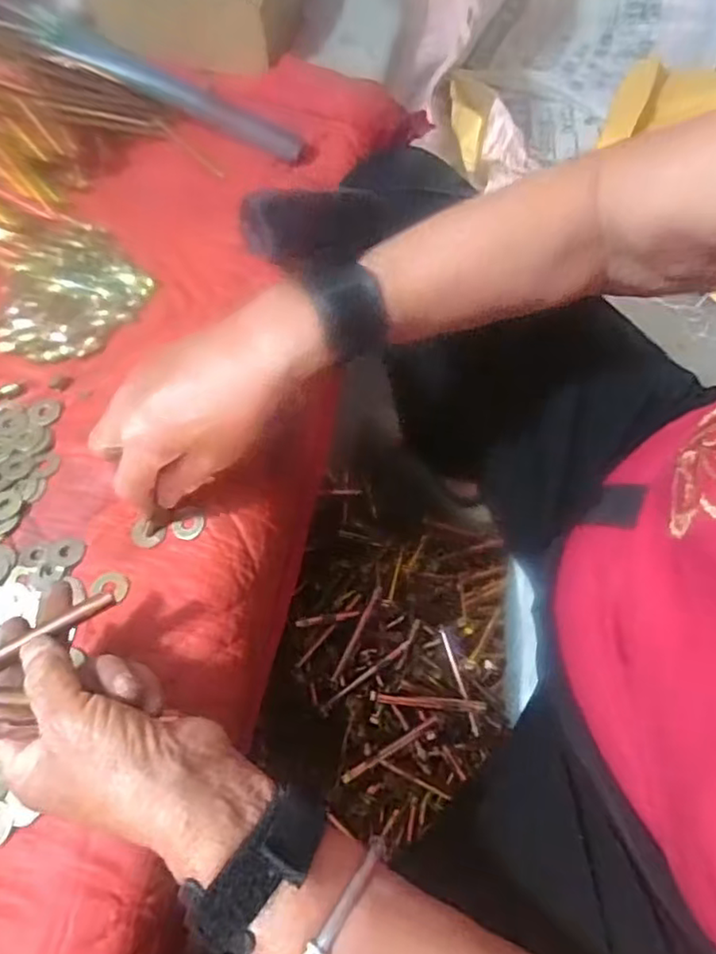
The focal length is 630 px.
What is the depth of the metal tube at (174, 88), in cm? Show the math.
Edge pixels: (42, 23), (301, 158)
Real size ≈ 25.5 cm
Apparent size = √((301 − 42)² + (158 − 23)²) = 292 px
Depth = focal length × real size / apparent size = 630 × 25.5 / 292 = 55.0 cm
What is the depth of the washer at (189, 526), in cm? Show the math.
Edge pixels: (168, 527), (204, 527)
Real size ≈ 2.3 cm
Apparent size = 204 − 168 = 36 px
Depth = focal length × real size / apparent size = 630 × 2.3 / 36 = 40.2 cm
